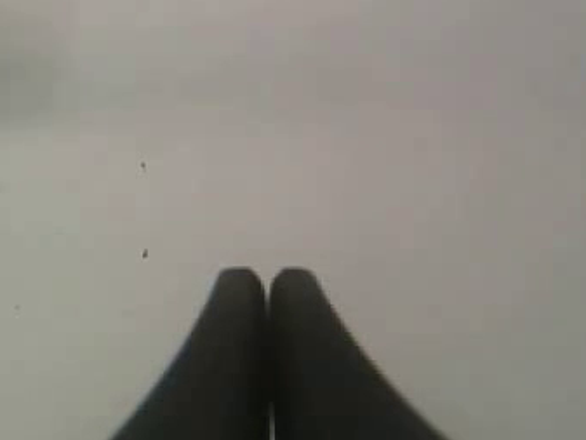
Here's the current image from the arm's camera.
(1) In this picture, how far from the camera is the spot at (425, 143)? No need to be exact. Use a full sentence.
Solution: From the look of it, the spot at (425, 143) is 42 cm from the camera.
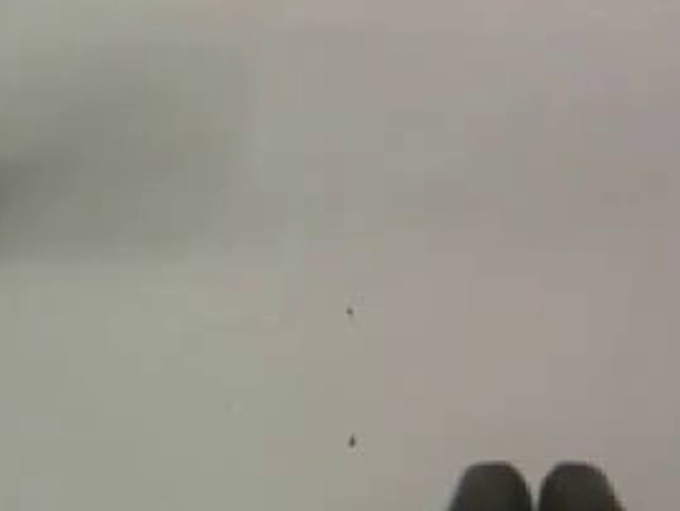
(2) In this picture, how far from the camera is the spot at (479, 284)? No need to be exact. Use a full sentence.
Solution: From the look of it, the spot at (479, 284) is 42 cm from the camera.
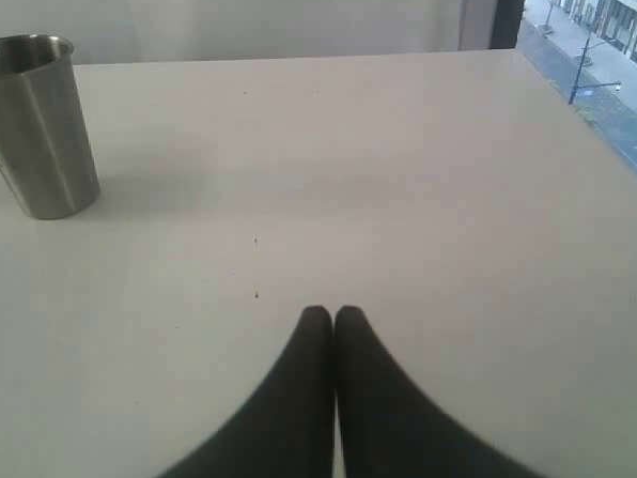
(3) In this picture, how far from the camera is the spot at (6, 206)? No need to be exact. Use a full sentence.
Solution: From the look of it, the spot at (6, 206) is 45 cm from the camera.
